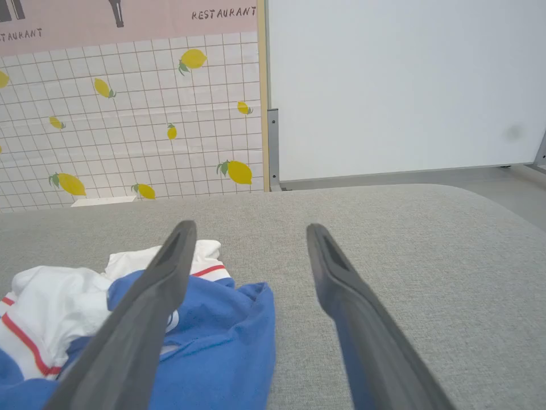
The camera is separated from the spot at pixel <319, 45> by 909 mm.
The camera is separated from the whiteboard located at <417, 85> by 1006 mm.
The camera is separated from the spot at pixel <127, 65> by 711 mm.
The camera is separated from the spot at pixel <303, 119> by 1016 mm.
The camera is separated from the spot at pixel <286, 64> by 923 mm.
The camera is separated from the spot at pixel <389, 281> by 277 mm.
